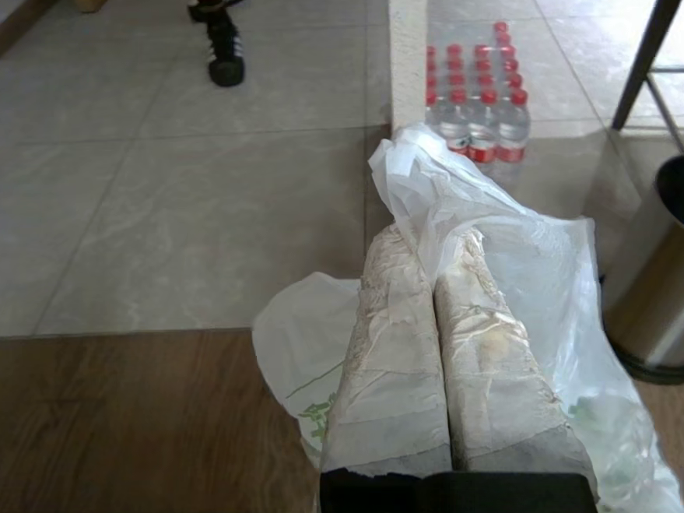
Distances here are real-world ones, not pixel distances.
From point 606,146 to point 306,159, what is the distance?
73.5 centimetres

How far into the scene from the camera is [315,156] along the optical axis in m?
1.256

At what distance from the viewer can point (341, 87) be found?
1.473 m

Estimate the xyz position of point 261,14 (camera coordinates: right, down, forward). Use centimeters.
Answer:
(-28.9, -87.4, 186.1)

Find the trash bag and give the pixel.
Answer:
[552, 293]

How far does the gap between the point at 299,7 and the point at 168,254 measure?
1235mm

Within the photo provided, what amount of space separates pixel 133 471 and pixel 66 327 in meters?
0.334

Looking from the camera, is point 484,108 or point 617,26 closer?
point 484,108

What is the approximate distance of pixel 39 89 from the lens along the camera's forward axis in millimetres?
1600

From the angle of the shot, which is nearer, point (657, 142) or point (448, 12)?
point (657, 142)

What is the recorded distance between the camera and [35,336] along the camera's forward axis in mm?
956

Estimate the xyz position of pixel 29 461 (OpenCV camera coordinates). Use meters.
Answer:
(-0.473, 0.312, 0.797)

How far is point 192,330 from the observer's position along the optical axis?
0.935 metres

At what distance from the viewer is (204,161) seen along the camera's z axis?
1.281 meters

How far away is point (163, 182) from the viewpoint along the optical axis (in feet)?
4.052

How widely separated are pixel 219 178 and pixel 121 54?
80.9 cm

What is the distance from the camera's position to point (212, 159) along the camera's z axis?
128.4cm

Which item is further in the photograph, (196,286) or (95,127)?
(95,127)
